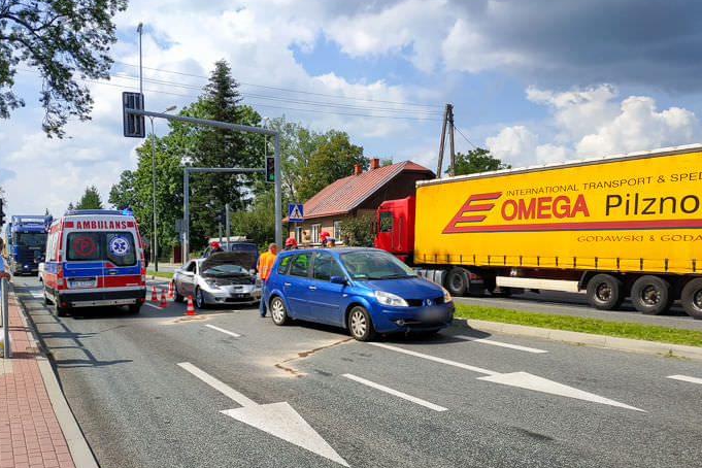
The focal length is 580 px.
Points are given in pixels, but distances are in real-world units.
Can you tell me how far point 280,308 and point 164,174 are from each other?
46.0 meters

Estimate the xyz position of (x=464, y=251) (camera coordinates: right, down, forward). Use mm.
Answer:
(3553, 544, 18449)

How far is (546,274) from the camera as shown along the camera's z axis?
16442 millimetres

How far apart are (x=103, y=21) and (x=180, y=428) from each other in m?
24.8

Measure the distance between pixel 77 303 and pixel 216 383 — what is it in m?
7.85

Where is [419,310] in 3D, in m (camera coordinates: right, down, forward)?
(1.07, 1.22, 9.19)

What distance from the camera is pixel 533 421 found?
17.3 ft

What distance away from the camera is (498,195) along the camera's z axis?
1715 centimetres

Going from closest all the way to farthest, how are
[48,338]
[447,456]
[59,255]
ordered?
1. [447,456]
2. [48,338]
3. [59,255]

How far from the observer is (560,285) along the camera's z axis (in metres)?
15.8

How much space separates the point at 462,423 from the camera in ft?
17.0

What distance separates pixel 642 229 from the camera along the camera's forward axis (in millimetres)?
13647

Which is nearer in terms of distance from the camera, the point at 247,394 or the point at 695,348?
the point at 247,394

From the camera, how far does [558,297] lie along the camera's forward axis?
64.9 ft

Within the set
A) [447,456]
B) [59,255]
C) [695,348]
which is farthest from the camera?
[59,255]

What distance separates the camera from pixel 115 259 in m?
13.4

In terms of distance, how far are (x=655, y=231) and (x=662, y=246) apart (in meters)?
0.38

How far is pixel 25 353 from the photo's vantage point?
825 centimetres

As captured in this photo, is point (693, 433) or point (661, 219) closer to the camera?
point (693, 433)

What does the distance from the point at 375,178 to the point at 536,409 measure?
134ft

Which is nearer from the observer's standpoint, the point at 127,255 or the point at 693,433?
the point at 693,433

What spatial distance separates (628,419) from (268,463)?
329 cm

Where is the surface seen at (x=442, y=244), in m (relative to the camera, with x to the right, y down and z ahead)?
(3.00, 0.36, 19.22)
